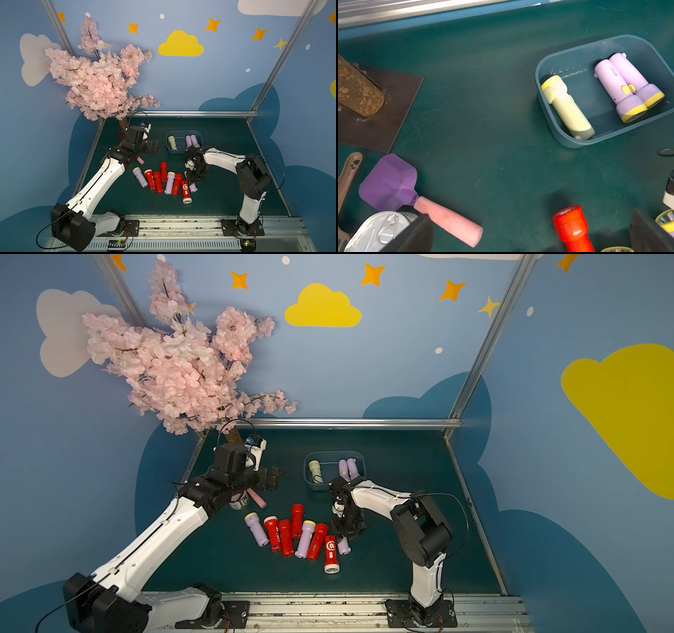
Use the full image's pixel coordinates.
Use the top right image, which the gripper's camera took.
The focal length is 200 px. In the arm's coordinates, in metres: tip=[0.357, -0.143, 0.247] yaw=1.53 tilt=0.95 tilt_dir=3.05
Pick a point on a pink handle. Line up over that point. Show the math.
Pink handle: at (447, 221)
Where the gripper would land: (518, 211)
Offset right in the image ≈ -0.099 m
Offset up in the image ≈ -0.011 m
Image right, in the arm's axes = (cos(yaw), sin(yaw)) = (cos(1.53), sin(1.53)) = (0.041, 0.999)
Image up, in the arm's axes = (-sin(yaw), cos(yaw)) = (-0.999, 0.041)
Move = offset right * image right + offset up * image up = -0.099 * (0.041, 0.999) + (-0.011) * (-0.999, 0.041) = (0.007, -0.099) m
Goal = tip + move = (0.357, -0.143) + (0.007, -0.099) = (0.364, -0.242) m
Length of the move = sqrt(0.007^2 + (-0.099)^2) = 0.099 m
Lined up to begin with (within 0.02 m)? 0.099 >= 0.02, so no
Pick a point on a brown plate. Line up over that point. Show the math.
Brown plate: at (372, 125)
Where the gripper would land: (518, 211)
Offset right in the image ≈ -0.252 m
Offset up in the image ≈ 0.123 m
Image right, in the arm's axes = (cos(yaw), sin(yaw)) = (cos(1.53), sin(1.53)) = (0.041, 0.999)
Image up, in the arm's axes = (-sin(yaw), cos(yaw)) = (-0.999, 0.041)
Move = offset right * image right + offset up * image up = -0.252 * (0.041, 0.999) + 0.123 * (-0.999, 0.041) = (-0.133, -0.247) m
Goal = tip + move = (0.357, -0.143) + (-0.133, -0.247) = (0.224, -0.390) m
Length of the move = sqrt((-0.133)^2 + (-0.247)^2) = 0.281 m
Lined up to begin with (within 0.02 m)? 0.281 >= 0.02, so no
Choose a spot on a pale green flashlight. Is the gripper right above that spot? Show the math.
Pale green flashlight: at (566, 107)
Where the gripper would land: (518, 211)
Offset right in the image ≈ 0.076 m
Offset up in the image ≈ 0.146 m
Image right, in the arm's axes = (cos(yaw), sin(yaw)) = (cos(1.53), sin(1.53)) = (0.041, 0.999)
Image up, in the arm's axes = (-sin(yaw), cos(yaw)) = (-0.999, 0.041)
Move = offset right * image right + offset up * image up = 0.076 * (0.041, 0.999) + 0.146 * (-0.999, 0.041) = (-0.143, 0.082) m
Goal = tip + move = (0.357, -0.143) + (-0.143, 0.082) = (0.214, -0.061) m
Length of the move = sqrt((-0.143)^2 + 0.082^2) = 0.165 m
Lined up (within 0.02 m)? 0.165 >= 0.02, so no
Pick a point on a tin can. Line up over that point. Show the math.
Tin can: at (379, 233)
Where the gripper would land: (518, 211)
Offset right in the image ≈ -0.166 m
Offset up in the image ≈ -0.022 m
Image right, in the arm's axes = (cos(yaw), sin(yaw)) = (cos(1.53), sin(1.53)) = (0.041, 0.999)
Image up, in the arm's axes = (-sin(yaw), cos(yaw)) = (-0.999, 0.041)
Move = offset right * image right + offset up * image up = -0.166 * (0.041, 0.999) + (-0.022) * (-0.999, 0.041) = (0.015, -0.167) m
Goal = tip + move = (0.357, -0.143) + (0.015, -0.167) = (0.372, -0.310) m
Length of the move = sqrt(0.015^2 + (-0.167)^2) = 0.168 m
Lined up to begin with (within 0.02 m)? 0.168 >= 0.02, so no
